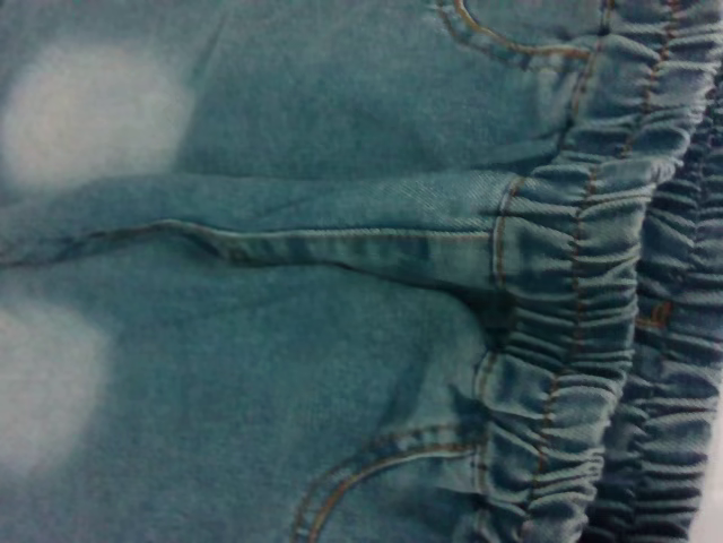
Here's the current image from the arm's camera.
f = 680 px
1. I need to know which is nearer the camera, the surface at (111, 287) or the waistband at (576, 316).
waistband at (576, 316)
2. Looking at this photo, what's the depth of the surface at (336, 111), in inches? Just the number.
11.7
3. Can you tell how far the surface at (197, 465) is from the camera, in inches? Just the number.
11.2
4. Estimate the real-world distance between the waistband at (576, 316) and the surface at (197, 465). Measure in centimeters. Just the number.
16.7
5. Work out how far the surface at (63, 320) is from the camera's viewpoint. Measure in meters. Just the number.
0.341
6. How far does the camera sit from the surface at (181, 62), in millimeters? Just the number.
363
